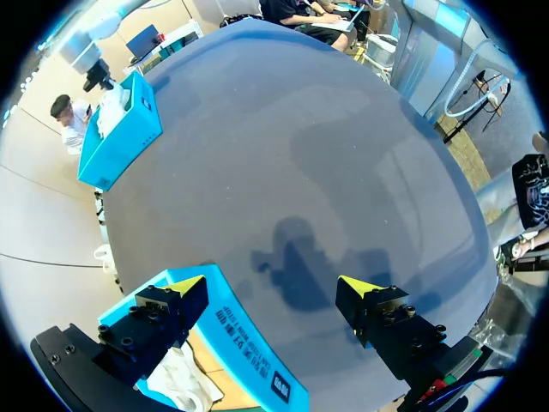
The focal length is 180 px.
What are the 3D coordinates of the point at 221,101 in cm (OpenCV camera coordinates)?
(-14.0, -29.4, 41.7)

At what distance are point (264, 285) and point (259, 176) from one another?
206mm

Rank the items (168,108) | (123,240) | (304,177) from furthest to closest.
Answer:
(168,108), (123,240), (304,177)

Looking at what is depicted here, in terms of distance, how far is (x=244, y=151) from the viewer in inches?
14.52

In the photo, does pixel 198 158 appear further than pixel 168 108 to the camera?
No

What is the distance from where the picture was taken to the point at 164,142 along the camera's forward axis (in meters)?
0.419

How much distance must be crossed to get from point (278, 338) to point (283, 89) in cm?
56.5

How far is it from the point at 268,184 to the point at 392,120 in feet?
1.136

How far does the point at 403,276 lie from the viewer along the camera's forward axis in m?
0.268

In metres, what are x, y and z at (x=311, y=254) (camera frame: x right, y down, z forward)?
(0.068, 0.078, 0.306)

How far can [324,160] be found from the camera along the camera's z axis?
0.338m

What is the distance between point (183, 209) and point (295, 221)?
241 millimetres

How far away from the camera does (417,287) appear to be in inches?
10.09

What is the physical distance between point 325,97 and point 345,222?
0.307 metres

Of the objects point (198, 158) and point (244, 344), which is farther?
point (198, 158)

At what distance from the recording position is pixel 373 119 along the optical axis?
0.342 metres

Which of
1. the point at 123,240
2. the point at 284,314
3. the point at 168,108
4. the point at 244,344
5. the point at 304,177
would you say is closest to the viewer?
the point at 244,344

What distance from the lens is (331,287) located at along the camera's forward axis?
28.8 centimetres

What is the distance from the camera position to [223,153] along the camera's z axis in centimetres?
37.6

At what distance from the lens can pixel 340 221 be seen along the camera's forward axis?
31.1 centimetres

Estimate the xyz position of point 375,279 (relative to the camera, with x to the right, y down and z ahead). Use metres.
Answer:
(0.188, 0.128, 0.278)

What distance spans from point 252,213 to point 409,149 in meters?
0.383
